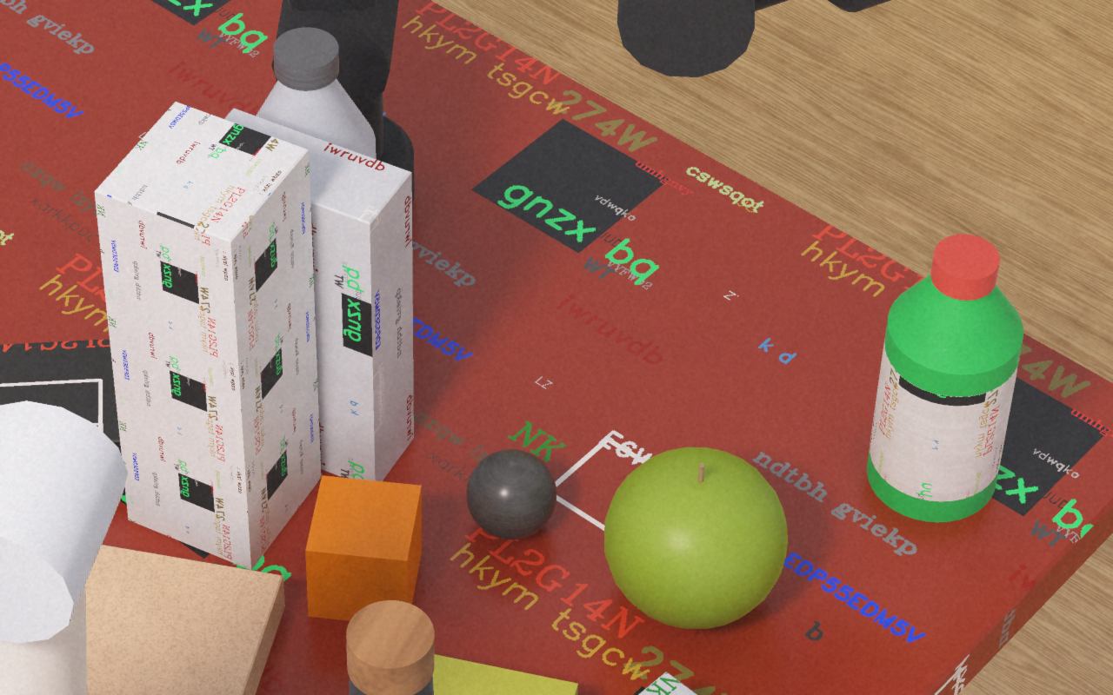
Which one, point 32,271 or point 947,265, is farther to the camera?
point 32,271

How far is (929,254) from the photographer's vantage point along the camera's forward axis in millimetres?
2977

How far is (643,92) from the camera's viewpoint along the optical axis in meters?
3.127

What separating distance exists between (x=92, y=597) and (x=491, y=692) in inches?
7.48

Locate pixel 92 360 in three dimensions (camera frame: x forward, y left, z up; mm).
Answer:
(1561, 225, -7)

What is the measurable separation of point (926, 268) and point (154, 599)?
1601mm

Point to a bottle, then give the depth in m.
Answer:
(945, 387), 1.474 m

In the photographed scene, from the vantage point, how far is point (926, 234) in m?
2.995

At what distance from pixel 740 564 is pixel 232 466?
0.234m

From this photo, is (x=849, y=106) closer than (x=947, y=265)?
No

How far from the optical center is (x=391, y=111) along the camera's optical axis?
68.44 inches

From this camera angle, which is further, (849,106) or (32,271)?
(849,106)

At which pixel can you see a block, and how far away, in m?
[362,546], 1.458 m

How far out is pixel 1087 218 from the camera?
301.7cm

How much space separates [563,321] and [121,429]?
0.257 m

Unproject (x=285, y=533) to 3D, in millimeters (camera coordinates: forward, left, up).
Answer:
(1524, 128, -88)

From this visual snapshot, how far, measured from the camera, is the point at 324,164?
144.5 cm

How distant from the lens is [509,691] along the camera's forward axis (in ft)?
4.680

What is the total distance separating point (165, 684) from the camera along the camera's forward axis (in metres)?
1.428
